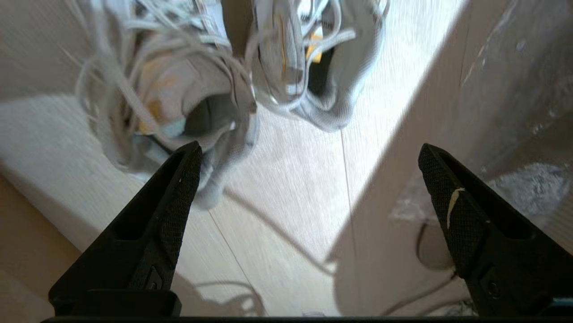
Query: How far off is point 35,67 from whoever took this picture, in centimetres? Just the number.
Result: 21.9
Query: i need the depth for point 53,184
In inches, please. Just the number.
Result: 11.1
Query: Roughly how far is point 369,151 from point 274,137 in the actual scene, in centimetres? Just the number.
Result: 15.5
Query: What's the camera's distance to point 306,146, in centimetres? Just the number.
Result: 37.7
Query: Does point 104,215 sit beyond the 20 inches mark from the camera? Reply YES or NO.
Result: NO
